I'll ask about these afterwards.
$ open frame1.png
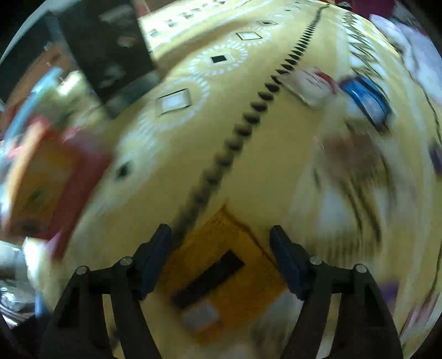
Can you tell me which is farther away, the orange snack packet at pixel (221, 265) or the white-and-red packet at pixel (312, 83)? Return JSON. {"result": "white-and-red packet"}
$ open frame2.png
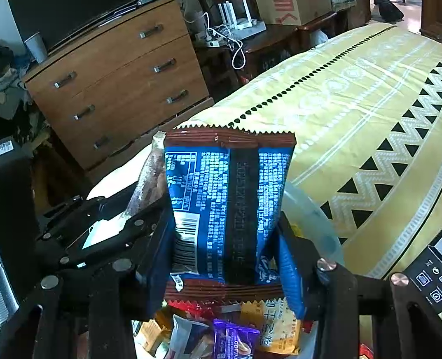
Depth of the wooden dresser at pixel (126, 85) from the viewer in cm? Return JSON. {"result_cm": 100.3}
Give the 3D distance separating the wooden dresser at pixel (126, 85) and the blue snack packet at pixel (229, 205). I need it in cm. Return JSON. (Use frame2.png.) {"result_cm": 108.1}
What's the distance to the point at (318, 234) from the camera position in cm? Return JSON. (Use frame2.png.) {"result_cm": 28.7}
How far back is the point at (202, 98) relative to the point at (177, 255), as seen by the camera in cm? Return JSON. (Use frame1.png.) {"result_cm": 5.0}
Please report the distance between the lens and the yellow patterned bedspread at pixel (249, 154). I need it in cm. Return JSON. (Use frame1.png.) {"result_cm": 13.9}
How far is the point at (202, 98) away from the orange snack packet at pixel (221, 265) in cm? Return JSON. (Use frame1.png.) {"result_cm": 16.4}
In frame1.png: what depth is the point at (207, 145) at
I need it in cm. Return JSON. {"result_cm": 14.8}
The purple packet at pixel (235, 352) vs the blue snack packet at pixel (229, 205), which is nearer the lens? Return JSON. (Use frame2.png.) {"result": "blue snack packet"}
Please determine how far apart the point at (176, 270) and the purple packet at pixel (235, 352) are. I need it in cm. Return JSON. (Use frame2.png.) {"result_cm": 17.8}
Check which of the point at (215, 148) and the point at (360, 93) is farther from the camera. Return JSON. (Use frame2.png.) {"result": "point at (360, 93)"}
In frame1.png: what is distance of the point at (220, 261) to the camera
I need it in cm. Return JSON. {"result_cm": 11.3}
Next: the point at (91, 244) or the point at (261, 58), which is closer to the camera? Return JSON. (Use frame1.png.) {"result": "point at (91, 244)"}
